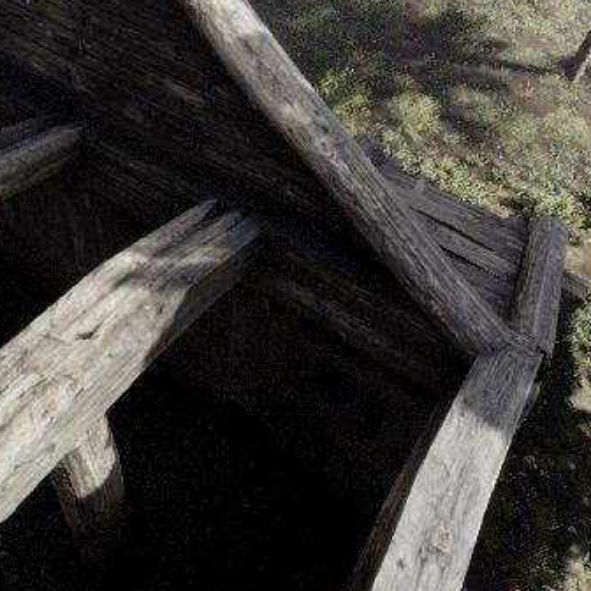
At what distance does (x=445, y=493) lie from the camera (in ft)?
11.3

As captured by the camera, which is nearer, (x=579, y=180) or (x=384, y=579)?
(x=384, y=579)

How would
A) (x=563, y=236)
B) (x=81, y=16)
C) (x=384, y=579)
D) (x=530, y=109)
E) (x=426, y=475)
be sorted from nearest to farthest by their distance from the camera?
1. (x=384, y=579)
2. (x=426, y=475)
3. (x=81, y=16)
4. (x=563, y=236)
5. (x=530, y=109)

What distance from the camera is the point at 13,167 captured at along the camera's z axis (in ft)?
15.2

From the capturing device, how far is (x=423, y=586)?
10.1ft

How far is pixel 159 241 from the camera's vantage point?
4.26m

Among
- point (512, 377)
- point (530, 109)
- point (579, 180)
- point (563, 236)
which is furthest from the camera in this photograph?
point (530, 109)

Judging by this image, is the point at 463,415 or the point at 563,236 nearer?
the point at 463,415

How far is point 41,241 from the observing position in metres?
7.42

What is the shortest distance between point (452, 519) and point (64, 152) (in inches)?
170

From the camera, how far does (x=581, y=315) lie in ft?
33.3

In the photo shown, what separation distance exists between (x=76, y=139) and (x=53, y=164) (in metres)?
0.34

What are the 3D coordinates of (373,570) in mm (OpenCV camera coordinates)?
(395, 1442, 3328)

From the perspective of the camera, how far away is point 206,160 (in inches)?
188

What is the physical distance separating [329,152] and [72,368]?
228 centimetres

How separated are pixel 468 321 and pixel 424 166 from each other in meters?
7.85

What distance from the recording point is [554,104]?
47.0ft

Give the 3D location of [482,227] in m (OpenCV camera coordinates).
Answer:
(1.91, -0.75, 6.00)

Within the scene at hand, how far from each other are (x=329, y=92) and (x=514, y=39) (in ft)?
23.8

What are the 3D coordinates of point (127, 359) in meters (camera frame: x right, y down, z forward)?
(-1.11, 0.39, 3.67)

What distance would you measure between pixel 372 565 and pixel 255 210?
106 inches

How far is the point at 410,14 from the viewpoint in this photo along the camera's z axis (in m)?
15.8

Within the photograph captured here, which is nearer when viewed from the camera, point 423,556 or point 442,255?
point 423,556
